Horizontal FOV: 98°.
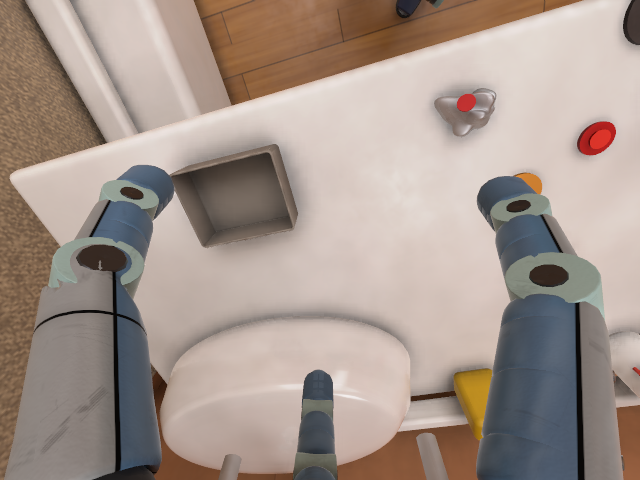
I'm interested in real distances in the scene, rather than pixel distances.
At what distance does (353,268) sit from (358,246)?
0.141 ft

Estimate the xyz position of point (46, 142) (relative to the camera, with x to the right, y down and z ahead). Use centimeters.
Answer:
(-64.0, -22.8, 64.6)

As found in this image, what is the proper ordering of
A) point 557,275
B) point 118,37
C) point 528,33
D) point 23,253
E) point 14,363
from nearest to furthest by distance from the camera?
1. point 557,275
2. point 528,33
3. point 14,363
4. point 23,253
5. point 118,37

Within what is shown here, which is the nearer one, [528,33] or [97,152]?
[528,33]

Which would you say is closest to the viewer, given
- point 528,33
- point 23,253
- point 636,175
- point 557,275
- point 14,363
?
point 557,275

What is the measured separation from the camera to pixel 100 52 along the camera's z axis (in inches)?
29.02

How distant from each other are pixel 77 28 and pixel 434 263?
998 mm

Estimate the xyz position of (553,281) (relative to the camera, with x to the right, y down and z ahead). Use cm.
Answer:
(5.3, 0.9, 6.3)

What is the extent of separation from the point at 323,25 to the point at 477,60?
894mm

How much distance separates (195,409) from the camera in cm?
44.8

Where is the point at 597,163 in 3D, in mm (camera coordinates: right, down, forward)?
(381, -105, 379)

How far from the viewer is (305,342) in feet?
1.533

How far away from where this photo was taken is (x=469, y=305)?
49.8cm

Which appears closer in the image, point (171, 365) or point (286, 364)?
point (286, 364)

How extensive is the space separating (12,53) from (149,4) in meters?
0.322

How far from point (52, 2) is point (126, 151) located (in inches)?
24.43

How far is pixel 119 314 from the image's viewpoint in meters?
0.058

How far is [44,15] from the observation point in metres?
0.663

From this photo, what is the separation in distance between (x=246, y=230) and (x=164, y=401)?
0.366 metres

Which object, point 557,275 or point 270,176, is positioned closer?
point 557,275

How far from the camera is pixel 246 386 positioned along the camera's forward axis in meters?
0.431

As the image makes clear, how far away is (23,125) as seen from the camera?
0.606m

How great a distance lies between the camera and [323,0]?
38.16 inches
